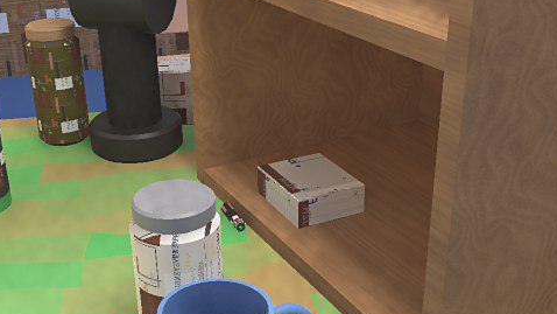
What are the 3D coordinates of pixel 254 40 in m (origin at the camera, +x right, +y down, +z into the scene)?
(-0.025, -0.119, 0.792)

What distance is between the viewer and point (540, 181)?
49.1cm

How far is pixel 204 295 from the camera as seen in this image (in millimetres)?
474

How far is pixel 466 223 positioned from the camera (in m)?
0.472

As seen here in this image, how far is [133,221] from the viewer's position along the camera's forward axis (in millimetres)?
538

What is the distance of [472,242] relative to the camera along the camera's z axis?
1.579 ft

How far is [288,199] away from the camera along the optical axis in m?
0.703

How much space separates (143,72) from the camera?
2.819ft

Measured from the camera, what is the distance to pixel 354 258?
2.137ft

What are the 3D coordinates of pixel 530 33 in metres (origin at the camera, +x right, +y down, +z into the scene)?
(0.139, -0.068, 0.441)

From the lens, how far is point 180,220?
20.10 inches

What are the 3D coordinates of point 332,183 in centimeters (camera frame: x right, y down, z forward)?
(5.0, 2.5, 71.6)
